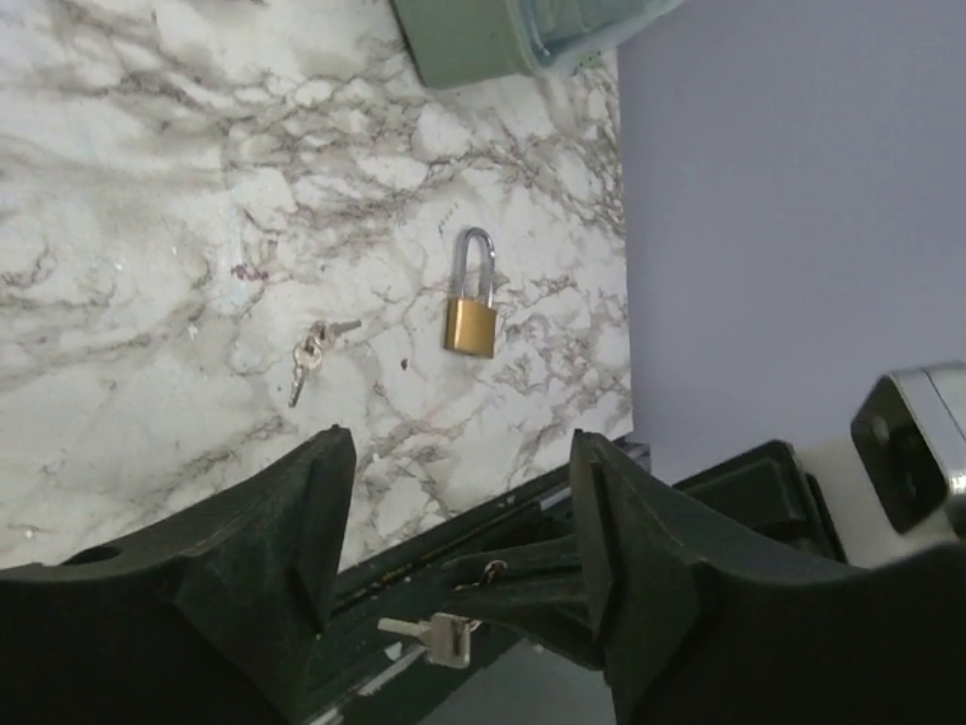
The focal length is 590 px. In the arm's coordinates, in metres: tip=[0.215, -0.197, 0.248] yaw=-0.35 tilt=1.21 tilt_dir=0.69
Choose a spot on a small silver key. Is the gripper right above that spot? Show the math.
Small silver key: at (444, 635)
Where the gripper would land: (87, 426)
Error right in the image ≈ 0.054 m
Error up in the image ≈ -0.075 m
Image right, in the arm's axes = (cos(yaw), sin(yaw)) = (cos(-0.35), sin(-0.35)) = (0.939, -0.343)
Image up, in the arm's axes = (-sin(yaw), cos(yaw)) = (0.343, 0.939)
Move = error right * image right + error up * image up = 0.054 * (0.939, -0.343) + (-0.075) * (0.343, 0.939) = (0.025, -0.089) m
Goal = tip + move = (0.215, -0.197) + (0.025, -0.089) = (0.240, -0.286) m
Length of the move = sqrt(0.025^2 + (-0.089)^2) = 0.092 m
Lined up (within 0.02 m)? 0.092 >= 0.02, so no
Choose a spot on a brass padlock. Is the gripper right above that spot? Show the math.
Brass padlock: at (471, 317)
Where the gripper would land: (87, 426)
Error right in the image ≈ 0.286 m
Error up in the image ≈ 0.087 m
Image right, in the arm's axes = (cos(yaw), sin(yaw)) = (cos(-0.35), sin(-0.35)) = (0.939, -0.343)
Image up, in the arm's axes = (-sin(yaw), cos(yaw)) = (0.343, 0.939)
Move = error right * image right + error up * image up = 0.286 * (0.939, -0.343) + 0.087 * (0.343, 0.939) = (0.298, -0.016) m
Goal = tip + move = (0.215, -0.197) + (0.298, -0.016) = (0.513, -0.213) m
Length of the move = sqrt(0.298^2 + (-0.016)^2) = 0.298 m
Lined up (within 0.02 m)? 0.298 >= 0.02, so no
